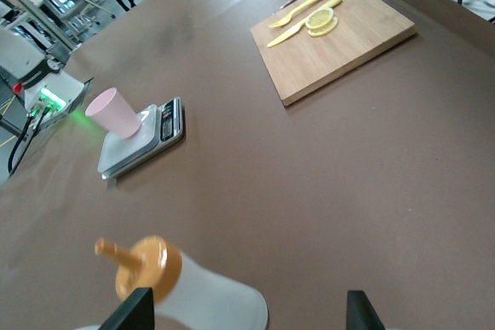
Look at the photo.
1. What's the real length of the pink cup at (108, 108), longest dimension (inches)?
4.0in end to end.
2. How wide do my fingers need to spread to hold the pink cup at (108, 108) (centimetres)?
Close to 6.7cm.
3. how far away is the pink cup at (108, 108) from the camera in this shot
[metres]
That's 0.624m.
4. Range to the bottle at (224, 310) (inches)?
Maybe 12.2in.
